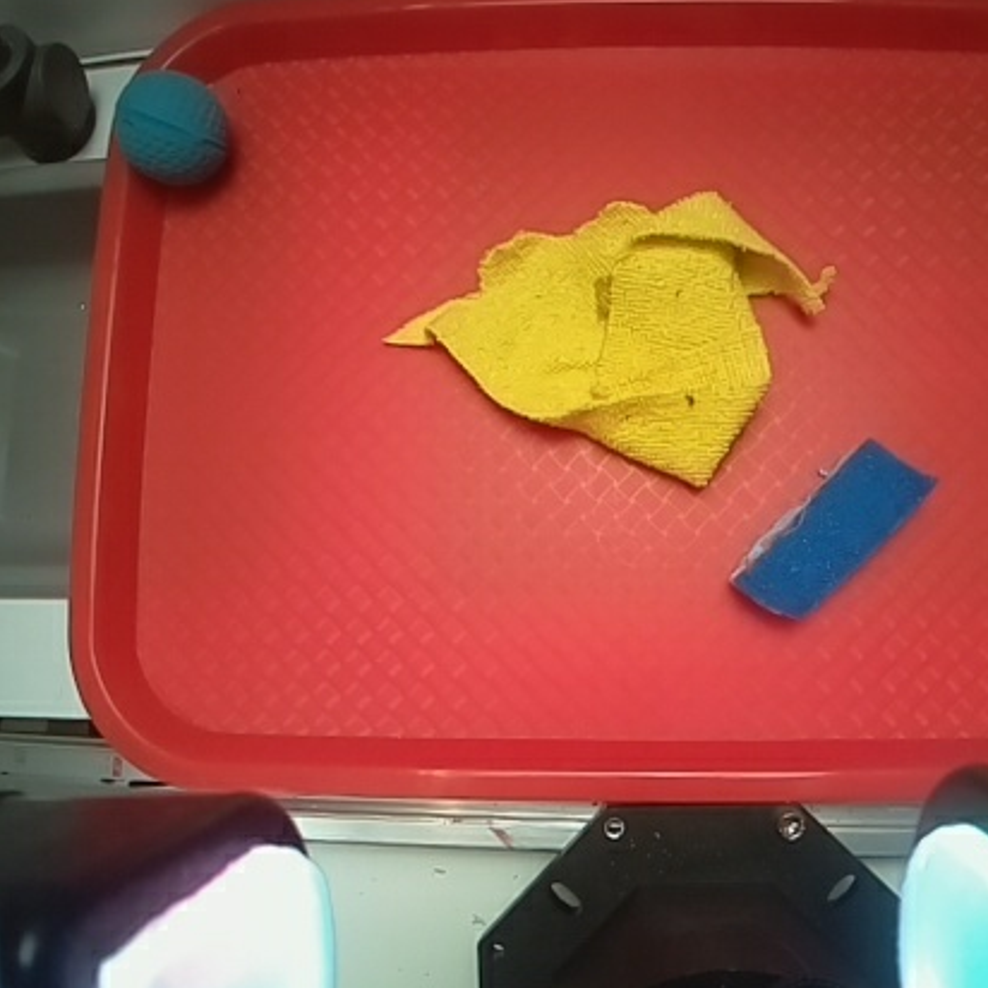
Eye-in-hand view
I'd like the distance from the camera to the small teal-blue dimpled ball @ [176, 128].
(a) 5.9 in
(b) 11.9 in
(b)

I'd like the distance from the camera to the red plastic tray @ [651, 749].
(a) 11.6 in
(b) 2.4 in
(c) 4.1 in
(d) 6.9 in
(a)

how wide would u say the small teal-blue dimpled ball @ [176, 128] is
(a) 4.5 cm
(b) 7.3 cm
(a)

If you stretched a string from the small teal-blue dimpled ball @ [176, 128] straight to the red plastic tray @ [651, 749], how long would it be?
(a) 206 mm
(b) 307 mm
(b)

